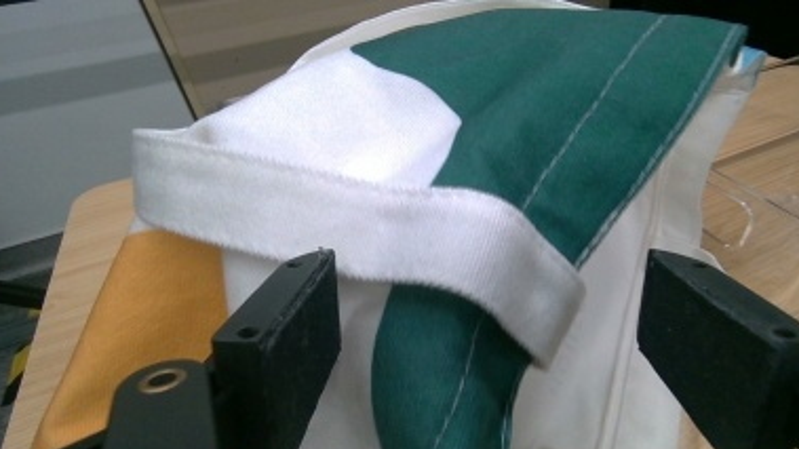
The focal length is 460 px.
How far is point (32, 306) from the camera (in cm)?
111.0
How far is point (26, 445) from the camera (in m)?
0.248
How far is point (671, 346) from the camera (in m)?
0.089
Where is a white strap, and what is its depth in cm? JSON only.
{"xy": [441, 237], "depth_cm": 9.3}
